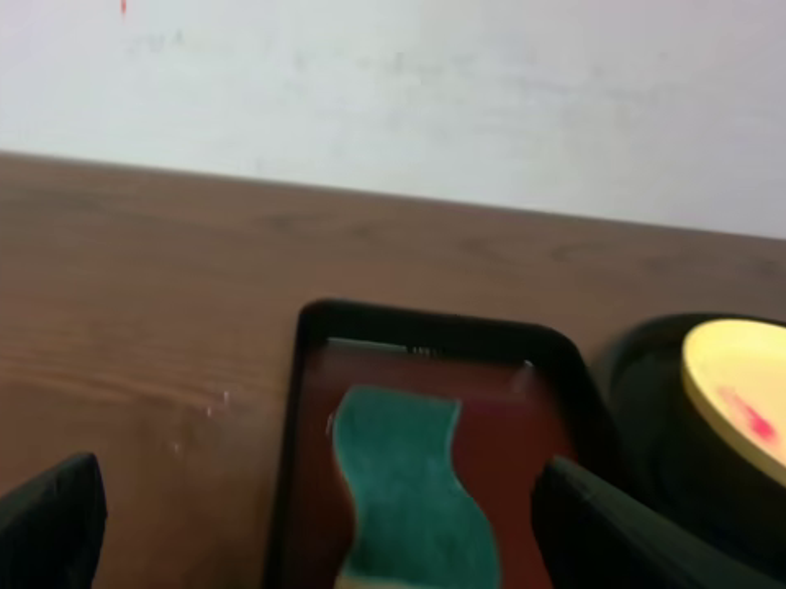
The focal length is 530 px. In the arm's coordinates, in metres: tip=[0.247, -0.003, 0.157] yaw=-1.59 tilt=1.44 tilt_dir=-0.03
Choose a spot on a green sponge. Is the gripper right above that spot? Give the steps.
Green sponge: pixel (423, 545)
Where the gripper would land: below the image
Gap right in the image ≈ 0.063 m
Gap up in the image ≈ 0.075 m
Image right, in the arm's axes = (cos(yaw), sin(yaw)) = (cos(-1.59), sin(-1.59)) = (-0.019, -1.000)
Image up, in the arm's axes = (-sin(yaw), cos(yaw)) = (1.000, -0.019)
Move = gap right * image right + gap up * image up = 0.063 * (-0.019, -1.000) + 0.075 * (1.000, -0.019) = (0.074, -0.064) m
New position = tip + move = (0.247, -0.003) + (0.074, -0.064) = (0.321, -0.067) m
Length of the move = sqrt(0.074^2 + (-0.064)^2) = 0.098 m
Lined up (within 0.02 m)? 0.098 >= 0.02, so no
